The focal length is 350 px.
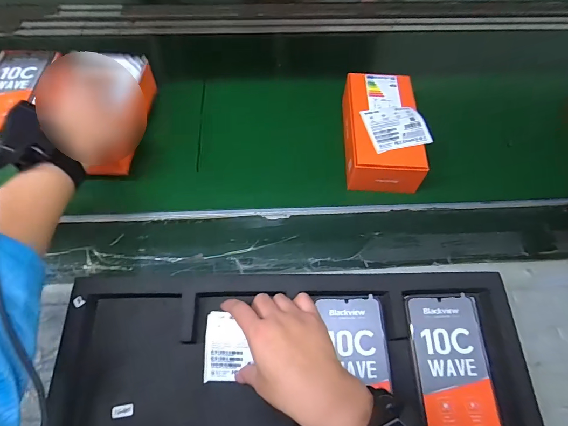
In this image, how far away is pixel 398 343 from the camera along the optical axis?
1.256ft

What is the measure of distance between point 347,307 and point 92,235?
1.097 feet

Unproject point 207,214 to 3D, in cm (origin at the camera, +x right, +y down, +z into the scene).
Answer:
(-10.8, 0.3, 49.0)

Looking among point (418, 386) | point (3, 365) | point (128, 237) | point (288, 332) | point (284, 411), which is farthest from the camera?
point (128, 237)

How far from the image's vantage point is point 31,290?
0.289 m

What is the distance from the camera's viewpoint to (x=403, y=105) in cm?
52.2

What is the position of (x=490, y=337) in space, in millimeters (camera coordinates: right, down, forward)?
(232, 140, 390)

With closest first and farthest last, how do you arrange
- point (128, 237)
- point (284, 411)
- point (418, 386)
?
point (284, 411)
point (418, 386)
point (128, 237)

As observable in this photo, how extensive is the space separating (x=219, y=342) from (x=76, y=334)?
0.493 ft

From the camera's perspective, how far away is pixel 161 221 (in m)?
0.469

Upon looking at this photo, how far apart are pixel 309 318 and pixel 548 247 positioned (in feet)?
1.274

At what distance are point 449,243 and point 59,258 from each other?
504 mm

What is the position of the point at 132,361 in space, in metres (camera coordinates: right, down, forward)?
(-0.163, 0.160, 0.373)

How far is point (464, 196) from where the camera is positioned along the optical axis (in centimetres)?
101.2

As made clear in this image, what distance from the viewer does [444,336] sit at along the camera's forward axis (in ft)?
1.256

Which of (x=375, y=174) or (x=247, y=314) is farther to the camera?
(x=375, y=174)

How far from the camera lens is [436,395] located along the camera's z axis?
0.359 meters

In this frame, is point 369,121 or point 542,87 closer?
point 369,121

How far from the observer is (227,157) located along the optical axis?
73.0cm

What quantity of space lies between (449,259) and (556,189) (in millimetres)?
372

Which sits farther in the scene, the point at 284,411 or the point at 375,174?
the point at 375,174

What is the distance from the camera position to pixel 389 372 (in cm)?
36.5

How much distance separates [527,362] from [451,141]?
801mm
